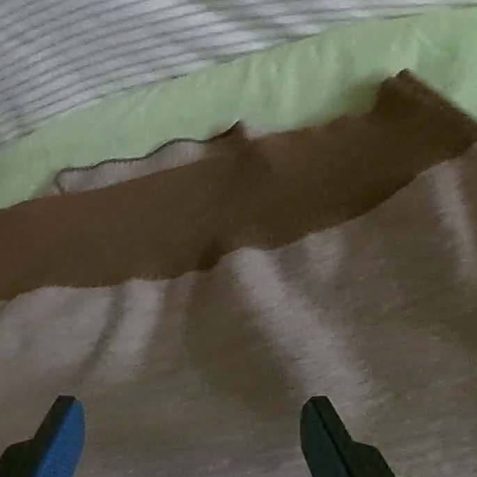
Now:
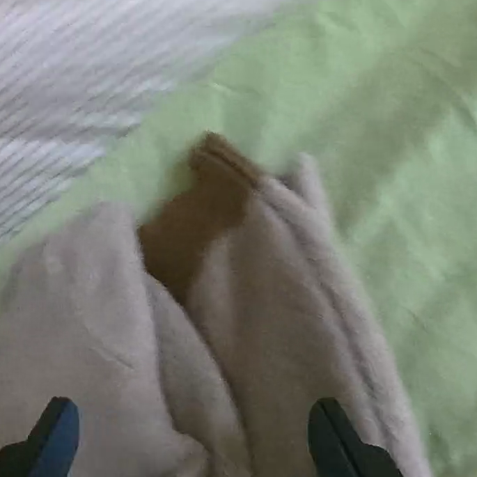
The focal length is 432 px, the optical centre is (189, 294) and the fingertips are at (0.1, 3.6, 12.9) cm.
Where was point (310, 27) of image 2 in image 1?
out of view
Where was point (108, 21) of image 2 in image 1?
out of view
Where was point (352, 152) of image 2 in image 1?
out of view
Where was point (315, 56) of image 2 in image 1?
out of view
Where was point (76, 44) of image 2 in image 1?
out of view
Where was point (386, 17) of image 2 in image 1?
out of view
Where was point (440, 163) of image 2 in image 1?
out of view
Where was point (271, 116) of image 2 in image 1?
[462, 82]
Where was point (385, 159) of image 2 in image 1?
out of view
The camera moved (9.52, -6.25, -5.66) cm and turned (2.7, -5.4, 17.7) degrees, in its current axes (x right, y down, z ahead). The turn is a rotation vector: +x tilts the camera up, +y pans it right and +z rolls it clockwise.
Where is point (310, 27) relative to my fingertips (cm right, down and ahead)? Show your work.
Same point in image 1: out of view, so can't triangulate
Estimated depth ≈ 24.0 cm
Right of the camera ≈ 8.1 cm
Down from the camera ≈ -17.9 cm
From the fingertips = (right, down, depth) - fingertips = (8.1, -17.9, 24.0) - (0.1, 3.6, 12.9) = (8.0, -21.5, 11.1) cm
Would closing now pinch that exact spot? no
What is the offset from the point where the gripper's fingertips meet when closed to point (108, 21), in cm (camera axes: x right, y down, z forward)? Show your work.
Same point in image 1: out of view, so can't triangulate
Estimated depth ≈ 25.4 cm
Right of the camera ≈ -5.6 cm
Down from the camera ≈ -19.1 cm
From the fingertips = (right, down, depth) - fingertips = (-5.6, -19.1, 25.4) - (0.1, 3.6, 12.9) = (-5.7, -22.7, 12.5) cm
Would closing now pinch that exact spot? no
